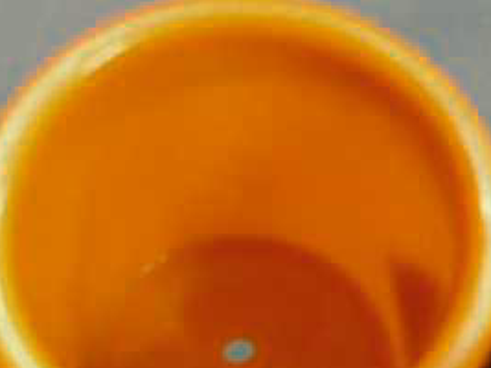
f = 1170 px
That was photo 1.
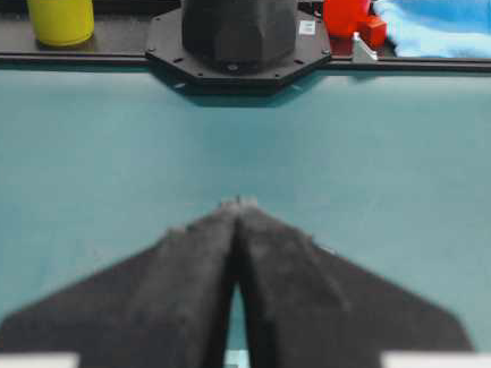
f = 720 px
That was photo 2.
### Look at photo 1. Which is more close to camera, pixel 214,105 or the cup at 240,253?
pixel 214,105

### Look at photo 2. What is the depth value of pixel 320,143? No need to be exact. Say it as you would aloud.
seventy-two centimetres

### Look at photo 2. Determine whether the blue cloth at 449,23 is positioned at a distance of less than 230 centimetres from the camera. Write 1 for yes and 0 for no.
1

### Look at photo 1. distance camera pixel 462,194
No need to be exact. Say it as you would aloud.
twelve centimetres

